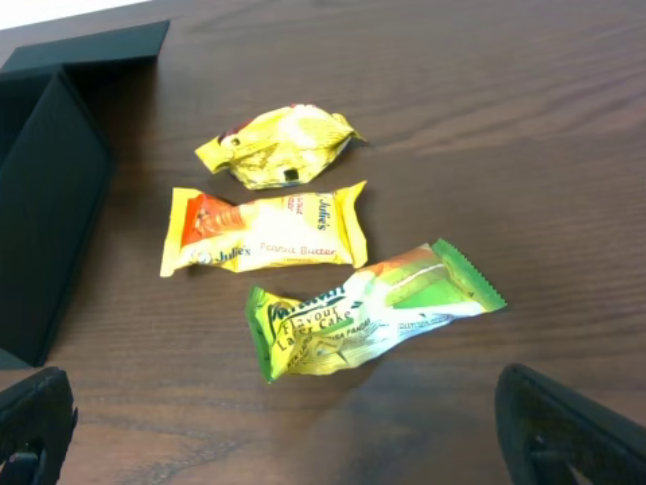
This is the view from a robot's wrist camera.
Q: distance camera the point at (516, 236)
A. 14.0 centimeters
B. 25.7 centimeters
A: B
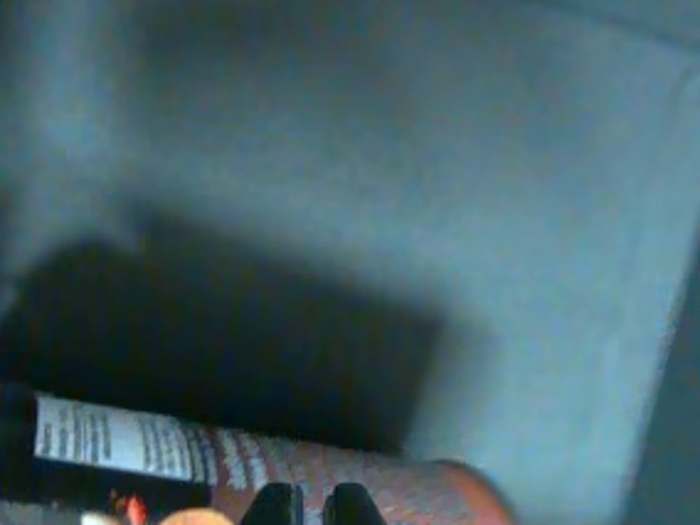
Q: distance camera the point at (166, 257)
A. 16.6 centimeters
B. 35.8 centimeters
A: A
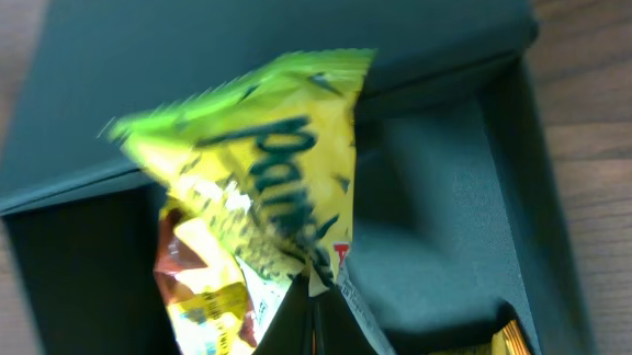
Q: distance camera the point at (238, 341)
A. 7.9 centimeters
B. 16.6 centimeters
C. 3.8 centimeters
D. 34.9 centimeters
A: B
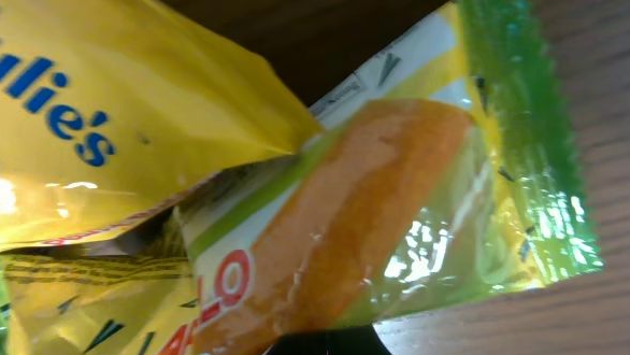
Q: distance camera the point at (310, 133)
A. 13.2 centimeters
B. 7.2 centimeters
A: B
